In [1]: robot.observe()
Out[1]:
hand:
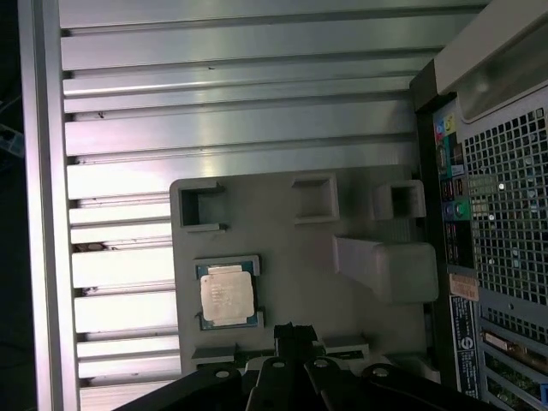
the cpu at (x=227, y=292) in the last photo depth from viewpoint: 28 cm
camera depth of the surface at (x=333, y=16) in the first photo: 32 cm
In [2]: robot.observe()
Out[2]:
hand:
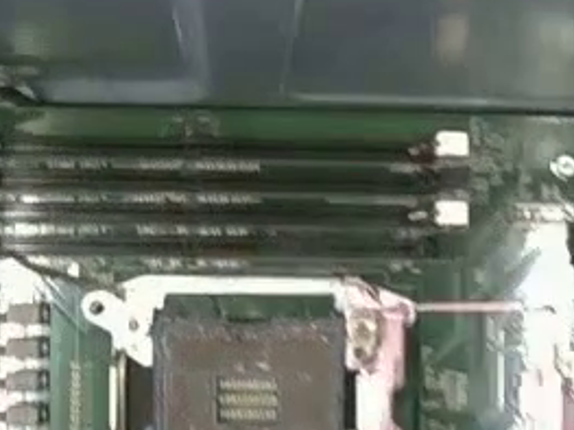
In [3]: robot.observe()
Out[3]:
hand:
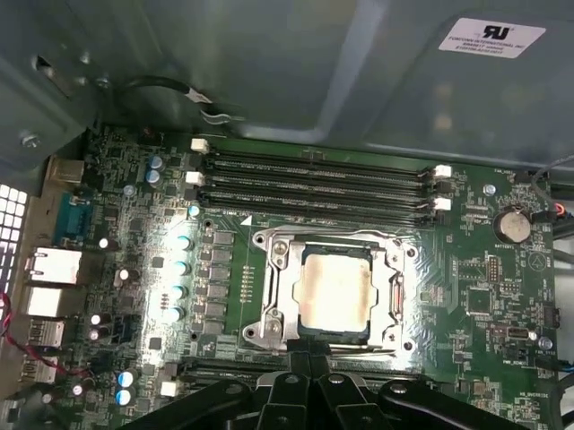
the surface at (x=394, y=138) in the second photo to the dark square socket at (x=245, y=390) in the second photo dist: 9 cm
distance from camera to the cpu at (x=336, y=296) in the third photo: 21 cm
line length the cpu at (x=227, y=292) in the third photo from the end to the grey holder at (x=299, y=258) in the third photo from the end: 7 cm
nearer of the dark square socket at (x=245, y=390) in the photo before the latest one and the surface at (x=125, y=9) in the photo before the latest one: the surface at (x=125, y=9) in the photo before the latest one
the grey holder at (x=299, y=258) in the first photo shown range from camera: 30 cm
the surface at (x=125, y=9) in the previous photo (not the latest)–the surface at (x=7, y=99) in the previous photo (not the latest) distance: 9 cm
